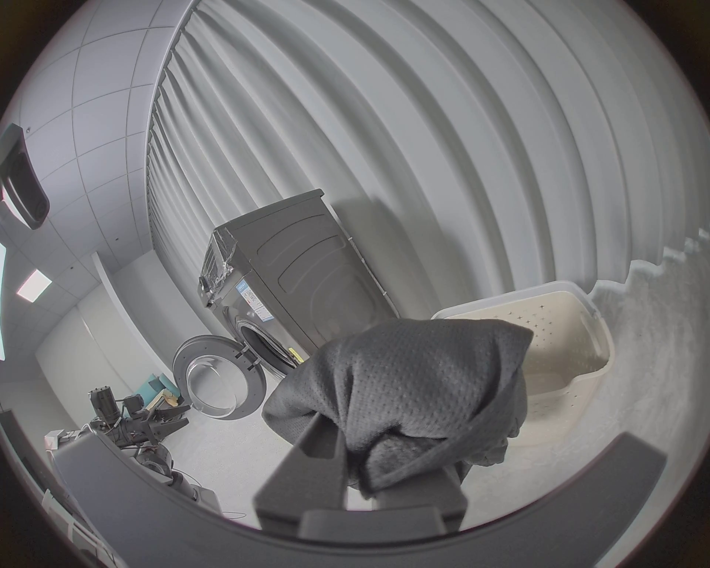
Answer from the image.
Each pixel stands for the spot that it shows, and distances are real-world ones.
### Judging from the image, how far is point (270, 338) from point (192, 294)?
around 331.5 cm

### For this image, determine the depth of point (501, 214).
around 54.8 cm

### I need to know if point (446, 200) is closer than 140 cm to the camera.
yes

